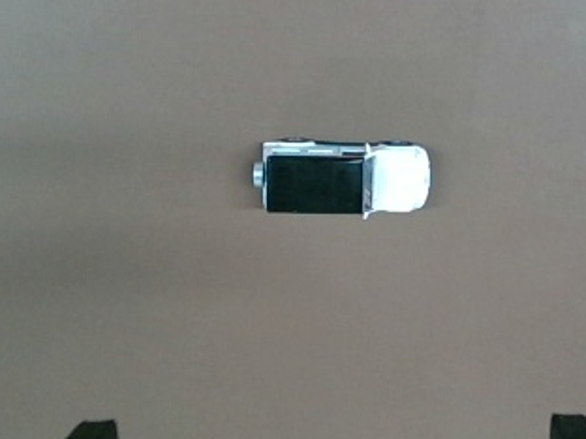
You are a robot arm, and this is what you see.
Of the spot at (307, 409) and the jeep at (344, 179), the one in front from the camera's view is the jeep at (344, 179).
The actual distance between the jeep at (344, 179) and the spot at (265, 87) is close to 4 inches.
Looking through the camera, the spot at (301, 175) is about 21 inches away.
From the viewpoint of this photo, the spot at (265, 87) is 22 inches away.
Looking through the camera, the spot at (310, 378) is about 24 inches away.
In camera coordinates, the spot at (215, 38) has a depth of 22 inches.
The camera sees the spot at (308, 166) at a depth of 21 inches.
